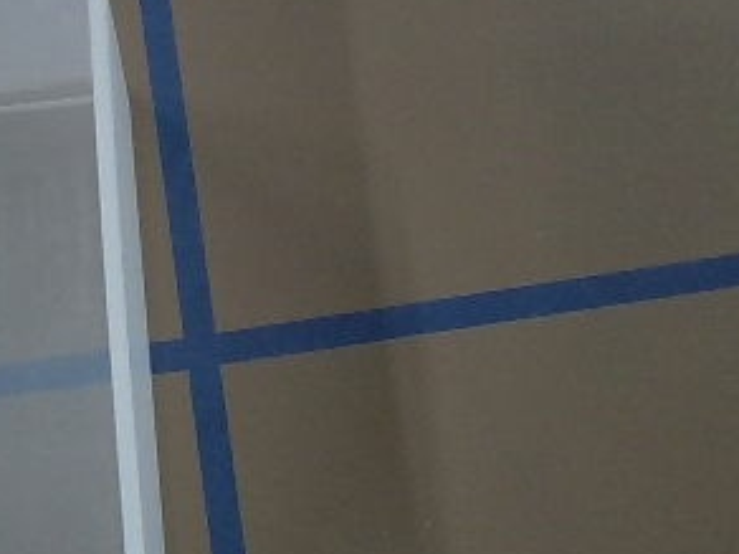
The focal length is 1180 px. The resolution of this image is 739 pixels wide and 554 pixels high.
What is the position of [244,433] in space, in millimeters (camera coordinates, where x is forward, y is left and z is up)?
(349, 37, -47)

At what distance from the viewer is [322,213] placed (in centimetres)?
36.5

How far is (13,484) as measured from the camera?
34.1 cm

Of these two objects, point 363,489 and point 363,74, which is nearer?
point 363,489

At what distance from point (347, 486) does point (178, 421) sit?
0.05 meters

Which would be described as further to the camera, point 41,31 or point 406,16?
point 406,16

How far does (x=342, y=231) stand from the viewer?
1.196 ft

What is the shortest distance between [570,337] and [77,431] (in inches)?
5.94

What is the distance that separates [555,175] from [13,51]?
0.560 ft

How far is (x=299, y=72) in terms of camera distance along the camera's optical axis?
14.76 inches

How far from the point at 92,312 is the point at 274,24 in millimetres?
109

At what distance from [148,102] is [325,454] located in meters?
0.12

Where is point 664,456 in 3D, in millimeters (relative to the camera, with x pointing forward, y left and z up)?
(355, -86, -53)

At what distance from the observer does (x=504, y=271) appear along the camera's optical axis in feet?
1.20

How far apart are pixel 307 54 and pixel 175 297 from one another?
0.09m

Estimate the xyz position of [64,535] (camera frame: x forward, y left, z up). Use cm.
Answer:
(33.9, 9.0, -7.6)

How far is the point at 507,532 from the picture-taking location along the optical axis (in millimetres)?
347

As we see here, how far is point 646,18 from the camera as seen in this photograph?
15.13 inches

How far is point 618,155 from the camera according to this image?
0.37 m

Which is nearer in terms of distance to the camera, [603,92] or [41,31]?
[41,31]

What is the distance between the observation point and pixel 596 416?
1.169 ft
